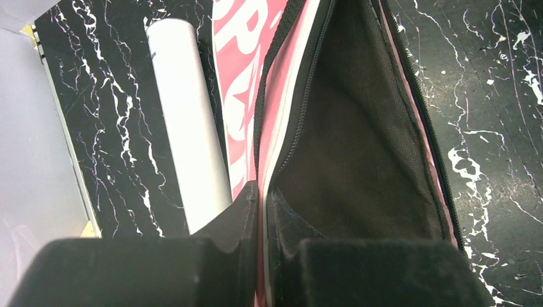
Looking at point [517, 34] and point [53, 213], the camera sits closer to point [517, 34].
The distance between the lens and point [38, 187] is 47.1 cm.
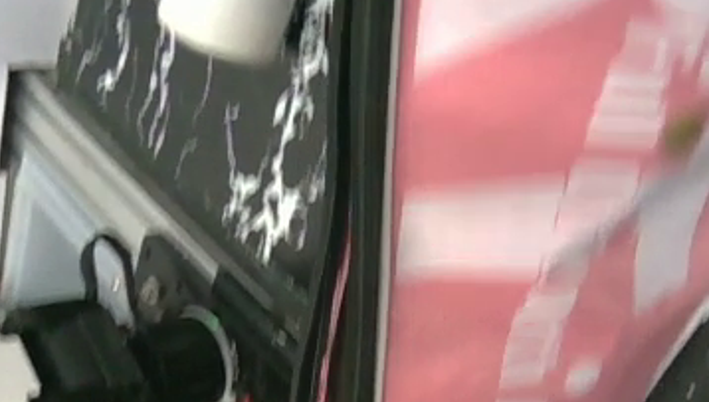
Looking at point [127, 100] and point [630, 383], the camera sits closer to point [630, 383].
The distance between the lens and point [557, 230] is 22.6 cm.
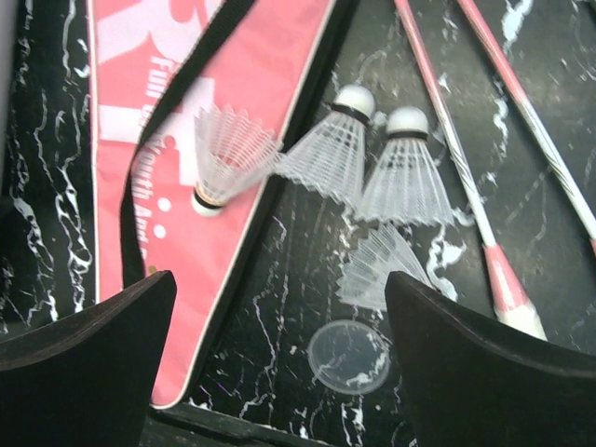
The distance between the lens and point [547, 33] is 25.0 cm.
